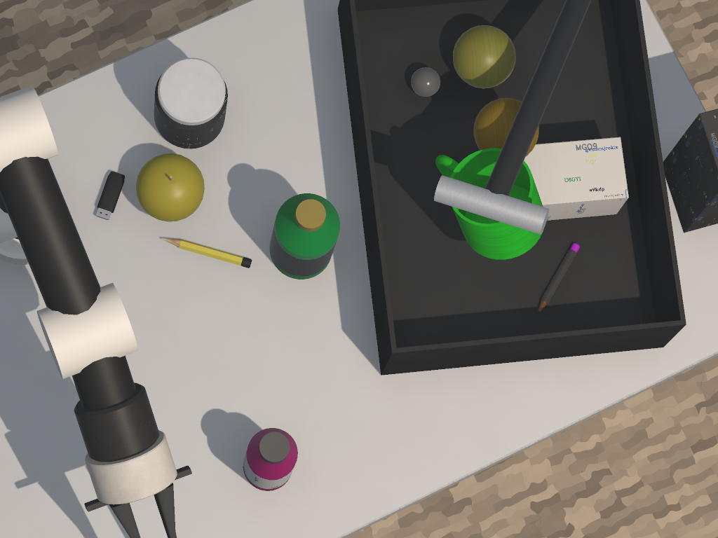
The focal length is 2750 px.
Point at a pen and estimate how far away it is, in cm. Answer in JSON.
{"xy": [558, 276], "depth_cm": 288.2}
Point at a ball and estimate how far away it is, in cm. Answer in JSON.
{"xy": [425, 82], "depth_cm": 289.4}
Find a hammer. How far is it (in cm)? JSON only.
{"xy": [519, 137], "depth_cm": 272.8}
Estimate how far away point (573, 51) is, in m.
2.947
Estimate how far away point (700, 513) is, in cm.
364.3
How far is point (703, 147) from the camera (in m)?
2.755
